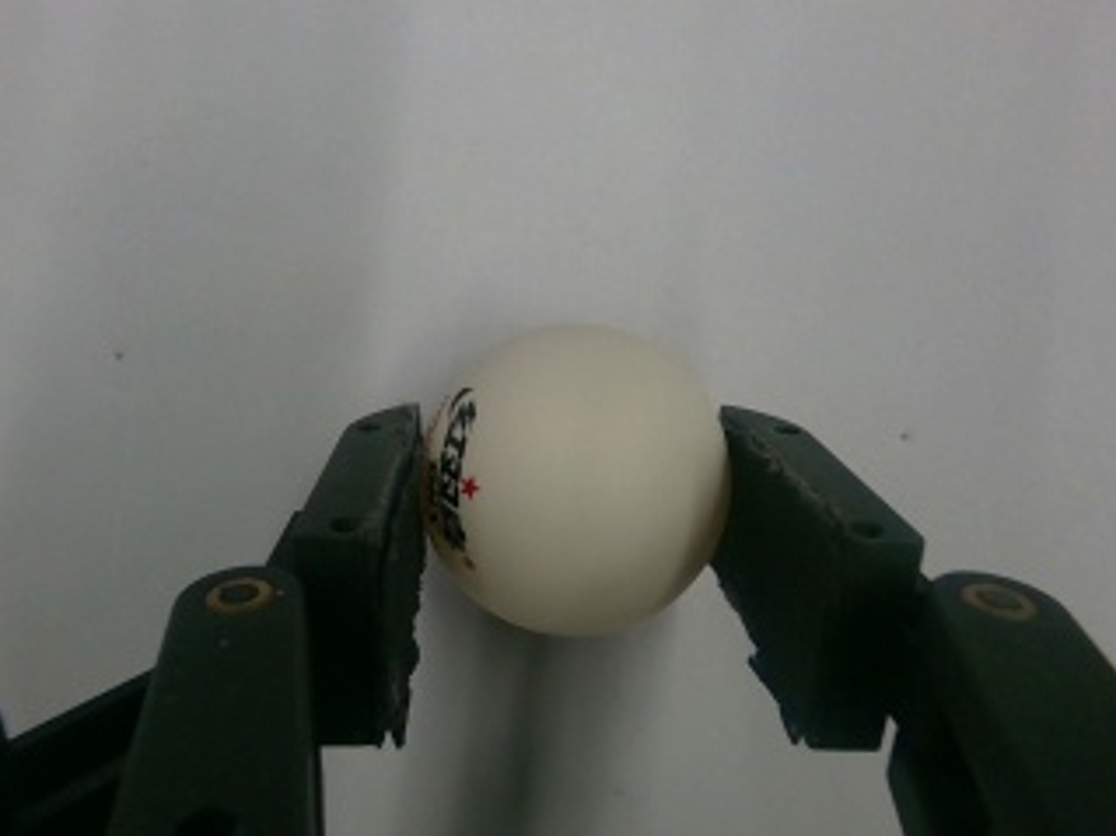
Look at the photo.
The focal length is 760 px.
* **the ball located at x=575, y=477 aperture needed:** 1.3 inches
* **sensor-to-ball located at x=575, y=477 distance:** 2.9 inches
